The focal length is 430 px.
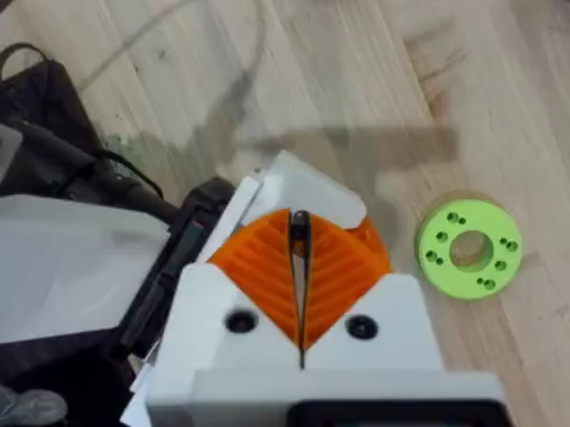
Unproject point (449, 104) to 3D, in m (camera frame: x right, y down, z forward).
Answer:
(0.144, -0.096, 0.378)

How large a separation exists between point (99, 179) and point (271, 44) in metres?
0.213

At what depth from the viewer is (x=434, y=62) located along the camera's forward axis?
0.373 m

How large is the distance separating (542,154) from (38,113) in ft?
1.452

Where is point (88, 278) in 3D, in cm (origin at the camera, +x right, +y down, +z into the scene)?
(-8.1, 2.7, 18.2)

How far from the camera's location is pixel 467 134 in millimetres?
381

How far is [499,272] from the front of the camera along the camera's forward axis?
1.262 feet

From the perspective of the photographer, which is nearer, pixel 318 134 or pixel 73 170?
pixel 73 170

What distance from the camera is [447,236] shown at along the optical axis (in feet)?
1.252

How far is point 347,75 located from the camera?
1.247ft

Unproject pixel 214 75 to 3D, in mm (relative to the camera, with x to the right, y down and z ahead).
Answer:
(-63, -124, 388)

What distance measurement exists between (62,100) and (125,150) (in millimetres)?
67

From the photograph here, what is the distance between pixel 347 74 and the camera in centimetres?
38.0

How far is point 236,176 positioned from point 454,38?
0.738 ft

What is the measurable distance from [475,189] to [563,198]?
78mm

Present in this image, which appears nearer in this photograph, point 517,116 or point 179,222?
point 179,222

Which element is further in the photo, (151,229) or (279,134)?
(279,134)

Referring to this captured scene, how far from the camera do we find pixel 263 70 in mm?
385

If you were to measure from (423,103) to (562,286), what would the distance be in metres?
0.213

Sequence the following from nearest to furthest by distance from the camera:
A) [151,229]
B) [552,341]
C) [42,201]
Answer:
[42,201] < [151,229] < [552,341]

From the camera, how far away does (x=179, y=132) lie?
0.398 m

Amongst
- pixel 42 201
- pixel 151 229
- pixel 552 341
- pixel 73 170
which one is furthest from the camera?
pixel 552 341

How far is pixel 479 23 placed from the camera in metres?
0.365
